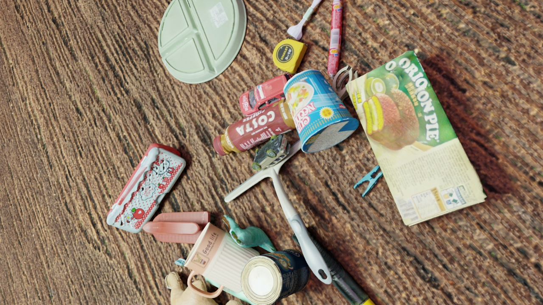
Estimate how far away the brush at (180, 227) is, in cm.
76.8
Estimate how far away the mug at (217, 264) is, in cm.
67.8
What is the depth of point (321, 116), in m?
0.578
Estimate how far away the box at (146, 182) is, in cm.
80.4
